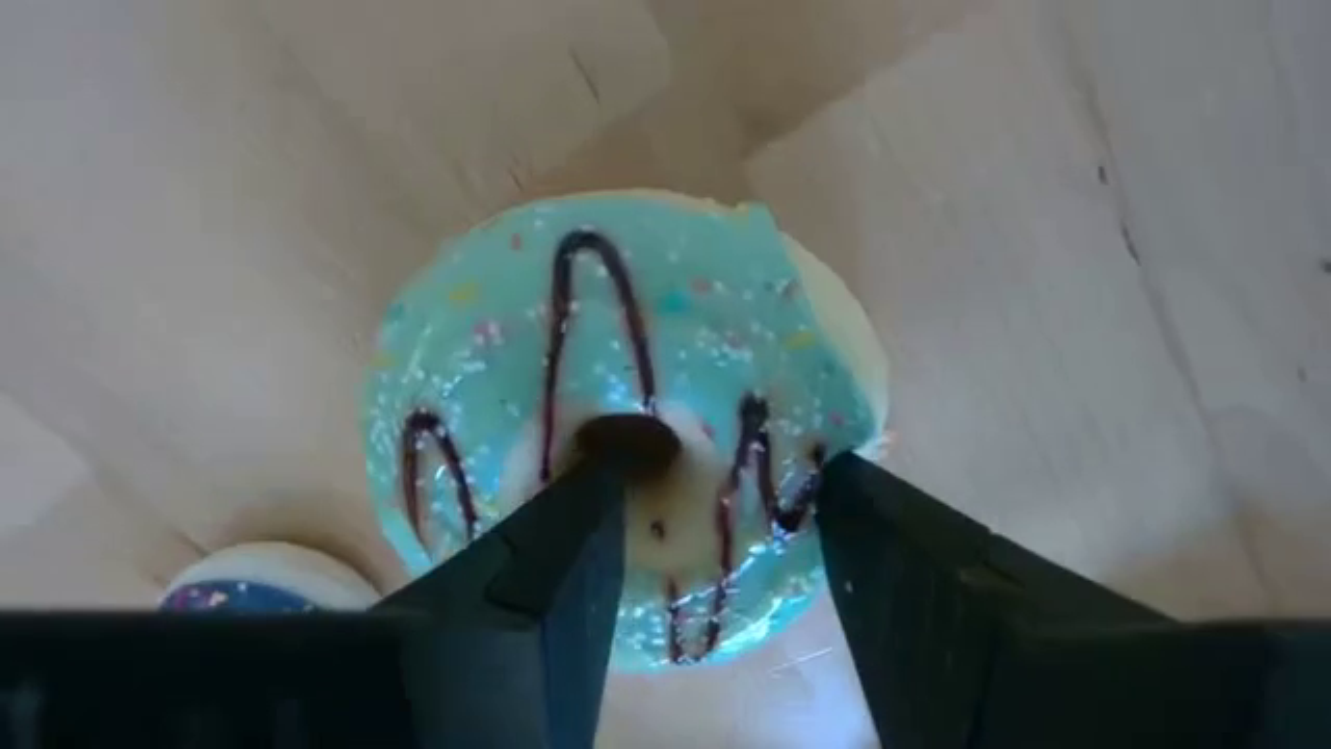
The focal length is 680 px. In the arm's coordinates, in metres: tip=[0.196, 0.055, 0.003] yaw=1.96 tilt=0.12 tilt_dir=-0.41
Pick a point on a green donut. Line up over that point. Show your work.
Green donut: at (627, 419)
Where the gripper would land: (736, 489)
Offset right in the image ≈ -0.016 m
Offset up in the image ≈ 0.017 m
Image right, in the arm's axes = (cos(yaw), sin(yaw)) = (cos(1.96), sin(1.96)) = (-0.379, 0.925)
Image up, in the arm's axes = (-sin(yaw), cos(yaw)) = (-0.925, -0.379)
Move = offset right × image right + offset up × image up = -0.016 × (-0.379, 0.925) + 0.017 × (-0.925, -0.379) = (-0.010, -0.021) m
Goal = tip + move = (0.196, 0.055) + (-0.010, -0.021) = (0.186, 0.034) m
Distance to move = √((-0.010)² + (-0.021)²) = 0.023 m
Lined up before moving (within 0.02 m)? 0.023 ≥ 0.02, so no
